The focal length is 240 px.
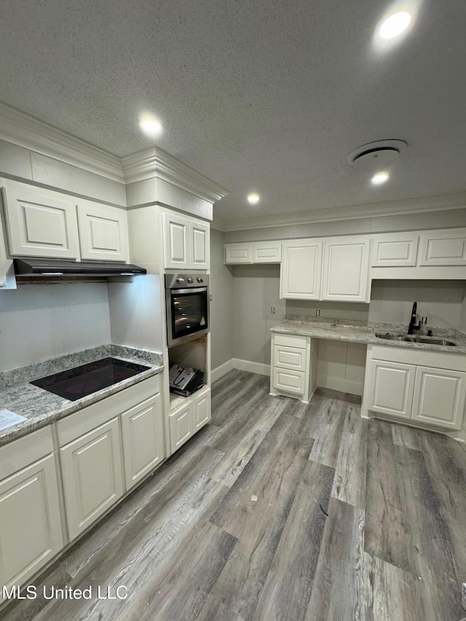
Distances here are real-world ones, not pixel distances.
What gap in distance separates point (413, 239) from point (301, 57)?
2490mm

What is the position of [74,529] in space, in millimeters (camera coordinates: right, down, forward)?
(-955, 1322, 1478)

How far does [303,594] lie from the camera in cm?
131

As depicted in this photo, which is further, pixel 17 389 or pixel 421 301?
pixel 421 301

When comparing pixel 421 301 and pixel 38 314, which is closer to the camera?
pixel 38 314

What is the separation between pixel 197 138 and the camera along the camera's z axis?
1540 millimetres

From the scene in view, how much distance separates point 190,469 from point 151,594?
84 centimetres

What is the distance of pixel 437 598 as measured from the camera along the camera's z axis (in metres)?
1.30

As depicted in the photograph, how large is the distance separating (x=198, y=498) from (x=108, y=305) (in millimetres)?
1754

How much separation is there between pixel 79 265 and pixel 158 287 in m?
0.53

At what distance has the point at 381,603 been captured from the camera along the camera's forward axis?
4.18ft

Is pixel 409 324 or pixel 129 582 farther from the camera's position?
pixel 409 324

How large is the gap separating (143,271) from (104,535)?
1798mm

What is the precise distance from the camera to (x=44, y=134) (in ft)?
4.70

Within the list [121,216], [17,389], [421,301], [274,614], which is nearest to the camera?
[274,614]

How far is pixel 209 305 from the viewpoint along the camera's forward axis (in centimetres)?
244

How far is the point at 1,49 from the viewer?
917mm

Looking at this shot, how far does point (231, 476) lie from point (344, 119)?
8.61 ft

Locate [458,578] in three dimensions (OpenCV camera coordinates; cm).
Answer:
(127, 151, 138)

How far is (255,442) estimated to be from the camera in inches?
98.1

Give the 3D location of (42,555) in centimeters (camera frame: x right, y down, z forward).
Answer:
(-104, 134, 134)

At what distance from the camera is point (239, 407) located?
10.3ft

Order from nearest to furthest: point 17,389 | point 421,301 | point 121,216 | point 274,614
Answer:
point 274,614 < point 17,389 < point 121,216 < point 421,301
